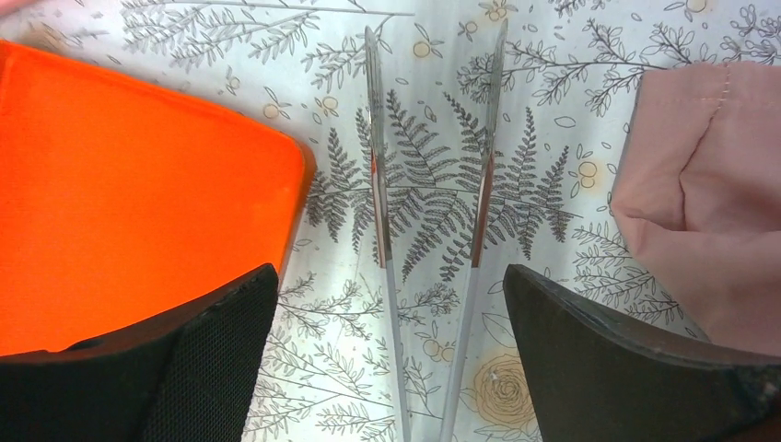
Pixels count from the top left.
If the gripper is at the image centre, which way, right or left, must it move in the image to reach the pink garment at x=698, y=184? right
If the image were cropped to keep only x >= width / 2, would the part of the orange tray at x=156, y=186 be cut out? yes
